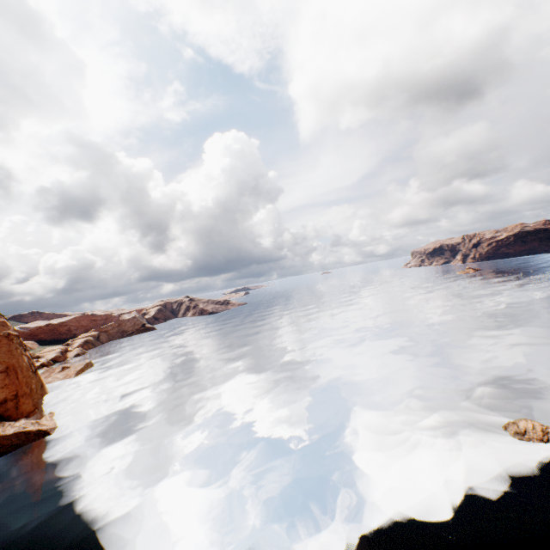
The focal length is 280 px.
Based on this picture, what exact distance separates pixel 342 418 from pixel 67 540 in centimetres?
2094

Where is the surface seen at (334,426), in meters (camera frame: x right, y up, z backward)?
(5.20, -13.21, -23.95)

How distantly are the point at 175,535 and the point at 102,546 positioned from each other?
451 cm

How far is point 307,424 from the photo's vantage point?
2502 cm

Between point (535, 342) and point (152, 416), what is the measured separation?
4699cm

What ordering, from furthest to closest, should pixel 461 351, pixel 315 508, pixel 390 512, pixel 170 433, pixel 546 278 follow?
1. pixel 546 278
2. pixel 461 351
3. pixel 170 433
4. pixel 315 508
5. pixel 390 512

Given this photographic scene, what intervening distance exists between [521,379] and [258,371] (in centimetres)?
3027

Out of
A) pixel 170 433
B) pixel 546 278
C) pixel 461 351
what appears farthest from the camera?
pixel 546 278

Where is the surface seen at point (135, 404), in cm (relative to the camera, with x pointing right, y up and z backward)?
(-1906, -1765, -3753)

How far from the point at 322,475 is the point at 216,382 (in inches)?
961

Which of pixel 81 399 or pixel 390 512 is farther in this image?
pixel 81 399

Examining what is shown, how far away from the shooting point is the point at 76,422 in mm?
35250

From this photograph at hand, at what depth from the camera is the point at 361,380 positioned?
1258 inches

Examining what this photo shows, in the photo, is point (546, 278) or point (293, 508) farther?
point (546, 278)

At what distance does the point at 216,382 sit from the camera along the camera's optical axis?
39875mm

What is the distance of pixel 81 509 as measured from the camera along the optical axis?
65.0 ft

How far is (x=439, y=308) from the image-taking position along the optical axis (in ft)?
195

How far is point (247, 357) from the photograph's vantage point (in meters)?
49.9

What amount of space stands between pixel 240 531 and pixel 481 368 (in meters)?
28.1

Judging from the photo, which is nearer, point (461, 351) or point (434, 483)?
point (434, 483)

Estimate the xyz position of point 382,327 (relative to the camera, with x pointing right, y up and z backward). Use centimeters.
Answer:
(2053, -1006, -5234)

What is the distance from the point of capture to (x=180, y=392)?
38875 millimetres

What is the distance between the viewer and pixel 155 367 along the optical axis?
5484 centimetres
